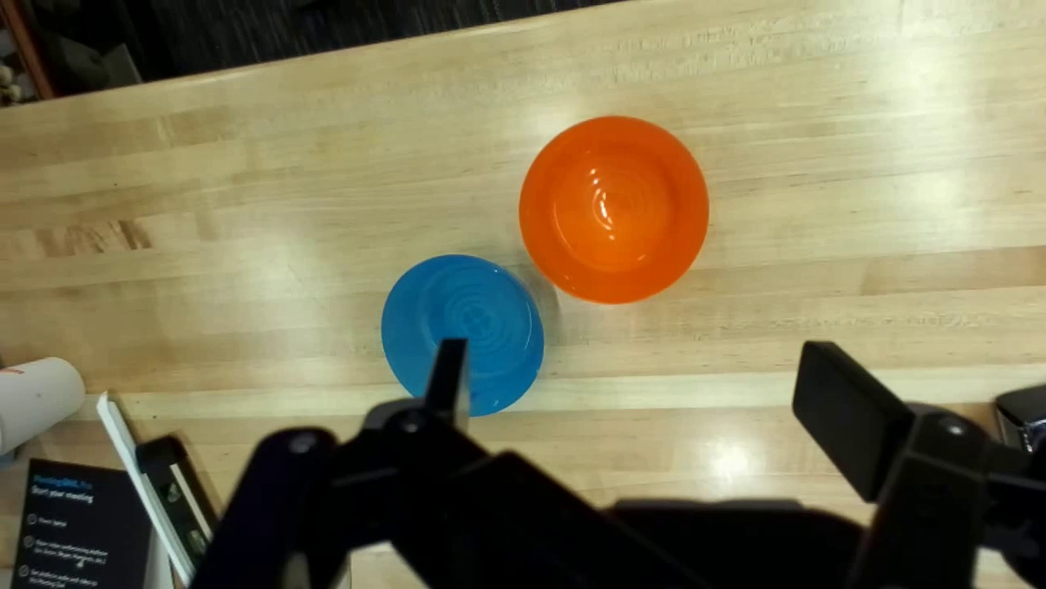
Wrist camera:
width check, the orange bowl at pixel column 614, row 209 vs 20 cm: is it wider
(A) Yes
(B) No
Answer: (B)
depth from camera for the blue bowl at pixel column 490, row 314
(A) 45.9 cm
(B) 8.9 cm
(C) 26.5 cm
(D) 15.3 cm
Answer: (A)
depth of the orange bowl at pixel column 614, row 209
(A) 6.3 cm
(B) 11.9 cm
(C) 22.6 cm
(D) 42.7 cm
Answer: (D)
